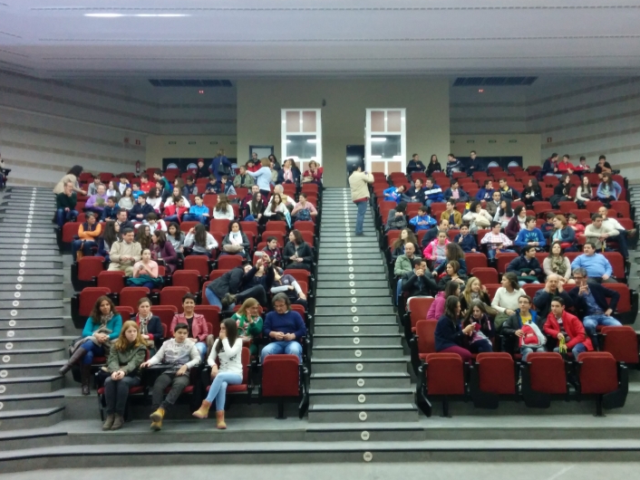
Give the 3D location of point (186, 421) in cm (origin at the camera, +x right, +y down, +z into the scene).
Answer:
(-129, 176, 556)

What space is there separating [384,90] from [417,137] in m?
1.55

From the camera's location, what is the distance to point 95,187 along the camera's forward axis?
1047 centimetres

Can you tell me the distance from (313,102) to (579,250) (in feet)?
29.5

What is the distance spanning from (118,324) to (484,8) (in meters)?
7.32

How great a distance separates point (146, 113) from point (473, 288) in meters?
13.1

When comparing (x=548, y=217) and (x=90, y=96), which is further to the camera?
(x=90, y=96)

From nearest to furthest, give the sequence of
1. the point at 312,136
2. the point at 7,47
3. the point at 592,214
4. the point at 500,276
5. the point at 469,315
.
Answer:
1. the point at 469,315
2. the point at 500,276
3. the point at 592,214
4. the point at 7,47
5. the point at 312,136

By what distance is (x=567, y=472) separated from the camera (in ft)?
15.2

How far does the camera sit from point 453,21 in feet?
31.6

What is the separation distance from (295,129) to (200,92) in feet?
12.8

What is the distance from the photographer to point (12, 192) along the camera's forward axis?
440 inches

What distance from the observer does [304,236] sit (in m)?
8.54

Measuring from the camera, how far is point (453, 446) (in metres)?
5.02

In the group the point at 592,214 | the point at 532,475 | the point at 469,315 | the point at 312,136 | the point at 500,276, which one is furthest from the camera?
the point at 312,136

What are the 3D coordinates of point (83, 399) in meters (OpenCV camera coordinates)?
(-2.38, 1.61, 5.82)

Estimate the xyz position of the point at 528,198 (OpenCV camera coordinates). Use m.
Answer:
(3.95, -0.78, 10.60)

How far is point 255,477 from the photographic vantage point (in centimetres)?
468

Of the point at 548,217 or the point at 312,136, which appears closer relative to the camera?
the point at 548,217

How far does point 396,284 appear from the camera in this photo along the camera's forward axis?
7.21m

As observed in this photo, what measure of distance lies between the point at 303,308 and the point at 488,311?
204cm

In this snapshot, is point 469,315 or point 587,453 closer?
point 587,453

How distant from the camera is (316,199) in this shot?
11.1 meters
